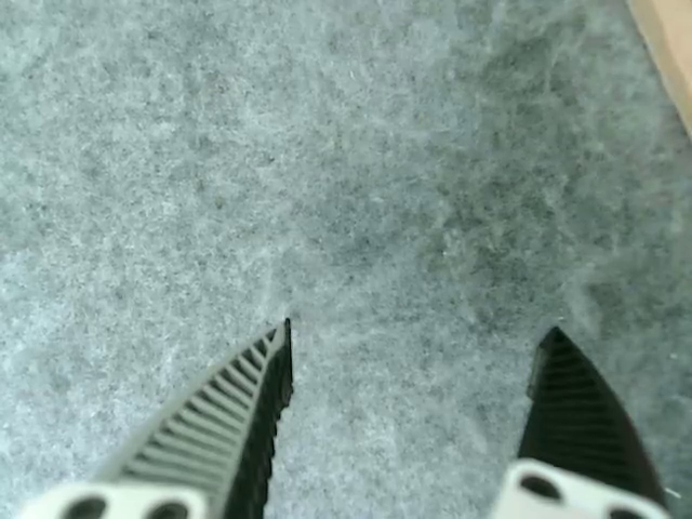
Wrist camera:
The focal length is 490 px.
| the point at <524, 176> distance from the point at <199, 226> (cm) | 10.3 |
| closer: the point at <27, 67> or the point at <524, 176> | point at <524, 176> |
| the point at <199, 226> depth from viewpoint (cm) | 16.0 |
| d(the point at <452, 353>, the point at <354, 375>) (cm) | 3.2 |
